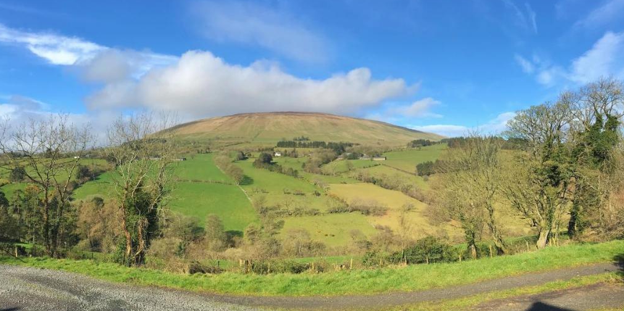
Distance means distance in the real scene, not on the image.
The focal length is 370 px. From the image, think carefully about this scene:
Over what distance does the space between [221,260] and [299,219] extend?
84.3ft

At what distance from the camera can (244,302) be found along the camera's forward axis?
55.4 feet

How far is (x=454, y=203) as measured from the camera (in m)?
34.0

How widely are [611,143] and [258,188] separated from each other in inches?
1988

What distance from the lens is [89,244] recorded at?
132 feet

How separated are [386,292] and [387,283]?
2.98ft

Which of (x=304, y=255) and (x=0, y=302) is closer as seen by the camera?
(x=0, y=302)

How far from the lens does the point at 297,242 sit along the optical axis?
145ft

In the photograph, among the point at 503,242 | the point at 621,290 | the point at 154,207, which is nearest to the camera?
the point at 621,290

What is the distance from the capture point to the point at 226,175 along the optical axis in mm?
72923

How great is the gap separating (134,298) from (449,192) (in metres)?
27.8

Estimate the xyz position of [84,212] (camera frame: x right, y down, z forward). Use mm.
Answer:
(-24965, 6222, 40679)

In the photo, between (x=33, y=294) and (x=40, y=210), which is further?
(x=40, y=210)

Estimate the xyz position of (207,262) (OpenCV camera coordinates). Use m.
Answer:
(-7.37, 7.49, 26.17)

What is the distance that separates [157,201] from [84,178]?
33149 millimetres

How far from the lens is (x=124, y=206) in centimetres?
2676

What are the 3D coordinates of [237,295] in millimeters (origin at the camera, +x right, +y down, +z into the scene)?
(-3589, 6720, 17957)

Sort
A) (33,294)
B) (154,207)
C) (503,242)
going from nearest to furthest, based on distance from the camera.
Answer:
(33,294) → (154,207) → (503,242)

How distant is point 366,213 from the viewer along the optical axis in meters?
58.6

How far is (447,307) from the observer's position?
1465cm

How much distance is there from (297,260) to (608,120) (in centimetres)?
2905

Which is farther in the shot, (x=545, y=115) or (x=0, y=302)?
(x=545, y=115)

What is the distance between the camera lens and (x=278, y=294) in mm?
18025
